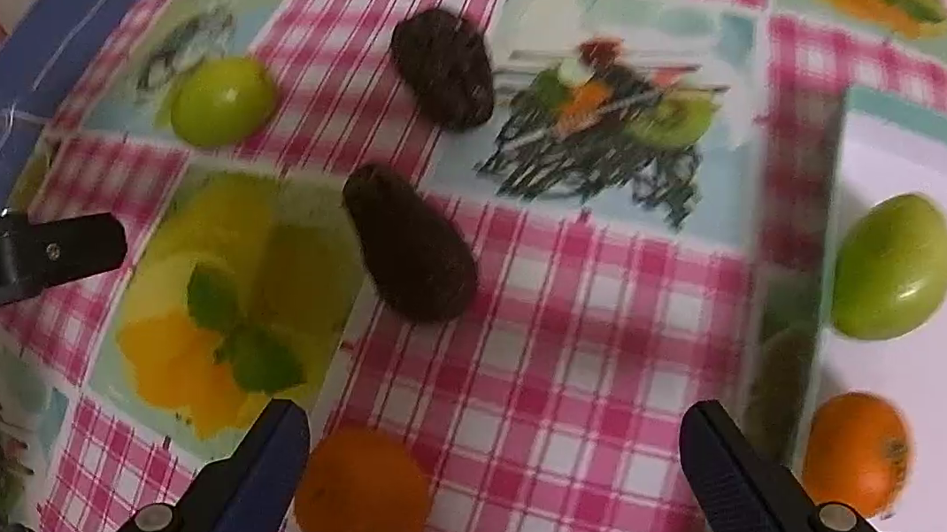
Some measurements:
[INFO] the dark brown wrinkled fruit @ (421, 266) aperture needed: 3 centimetres.
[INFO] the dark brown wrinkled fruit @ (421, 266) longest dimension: 5 centimetres.
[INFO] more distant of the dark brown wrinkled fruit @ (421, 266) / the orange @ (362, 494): The dark brown wrinkled fruit.
